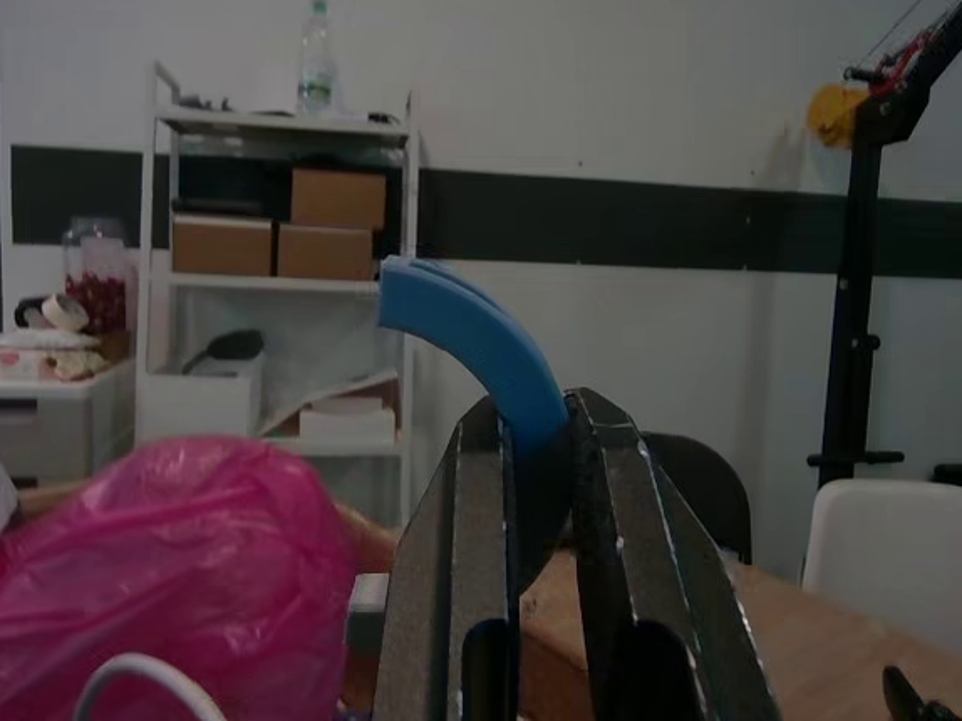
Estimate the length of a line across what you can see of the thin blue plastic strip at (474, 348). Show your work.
Physical size ~ 3.3 cm
Endpoints: (385, 261), (557, 430)
Size in the image = sqrt((557 - 385)**2 + (430 - 261)**2) = 241 px
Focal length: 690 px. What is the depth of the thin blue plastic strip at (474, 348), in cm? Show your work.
Distance from the camera = focal length * physical size / size in the image = 690 * 3.3 / 241 = 9.4 cm
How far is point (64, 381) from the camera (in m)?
1.113
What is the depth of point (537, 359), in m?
0.092
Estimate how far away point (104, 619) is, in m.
0.186
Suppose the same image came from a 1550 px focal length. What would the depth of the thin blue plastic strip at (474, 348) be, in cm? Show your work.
Distance from the camera = focal length * physical size / size in the image = 1550 * 3.3 / 241 = 21.2 cm
